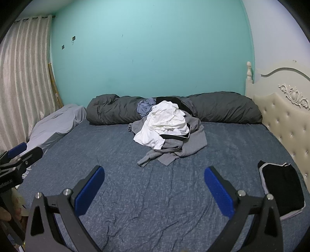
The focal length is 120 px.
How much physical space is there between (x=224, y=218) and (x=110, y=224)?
46.3 centimetres

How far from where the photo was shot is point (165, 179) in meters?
0.57

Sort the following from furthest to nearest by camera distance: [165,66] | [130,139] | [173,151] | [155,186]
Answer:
[165,66] > [130,139] > [173,151] > [155,186]

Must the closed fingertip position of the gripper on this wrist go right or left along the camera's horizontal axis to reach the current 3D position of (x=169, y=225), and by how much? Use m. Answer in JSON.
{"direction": "right", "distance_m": 0.055}

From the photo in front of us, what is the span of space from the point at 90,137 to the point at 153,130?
0.60 meters

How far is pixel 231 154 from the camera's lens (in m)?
0.61

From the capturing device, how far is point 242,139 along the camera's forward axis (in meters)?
0.69

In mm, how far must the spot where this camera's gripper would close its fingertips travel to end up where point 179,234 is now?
397

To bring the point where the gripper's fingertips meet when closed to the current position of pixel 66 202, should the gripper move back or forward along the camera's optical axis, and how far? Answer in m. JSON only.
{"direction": "back", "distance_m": 0.068}

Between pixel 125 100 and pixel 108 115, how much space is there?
0.754 feet

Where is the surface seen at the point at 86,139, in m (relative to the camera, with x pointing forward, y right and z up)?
(0.950, -0.618, -0.049)

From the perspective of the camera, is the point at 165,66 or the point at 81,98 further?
the point at 81,98

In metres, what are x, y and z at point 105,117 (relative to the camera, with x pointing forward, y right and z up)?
(1.038, -0.459, 0.144)

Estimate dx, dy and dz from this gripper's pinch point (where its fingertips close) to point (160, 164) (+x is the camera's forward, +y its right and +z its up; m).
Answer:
(0.522, 0.028, -0.137)

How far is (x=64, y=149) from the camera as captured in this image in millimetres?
836

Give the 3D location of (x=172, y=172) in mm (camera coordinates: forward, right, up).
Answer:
(596, 93, -203)

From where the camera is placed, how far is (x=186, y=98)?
102.3 cm

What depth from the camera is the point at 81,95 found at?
1361 millimetres

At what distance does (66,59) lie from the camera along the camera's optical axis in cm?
106.0

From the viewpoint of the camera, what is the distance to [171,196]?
479 millimetres

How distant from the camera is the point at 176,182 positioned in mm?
539

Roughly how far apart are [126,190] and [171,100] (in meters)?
0.76

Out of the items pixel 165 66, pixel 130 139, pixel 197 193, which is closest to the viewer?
pixel 197 193

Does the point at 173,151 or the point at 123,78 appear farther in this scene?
the point at 123,78

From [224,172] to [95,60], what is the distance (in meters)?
1.60

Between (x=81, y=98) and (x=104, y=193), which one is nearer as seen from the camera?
(x=104, y=193)

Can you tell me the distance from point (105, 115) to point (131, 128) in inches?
11.70
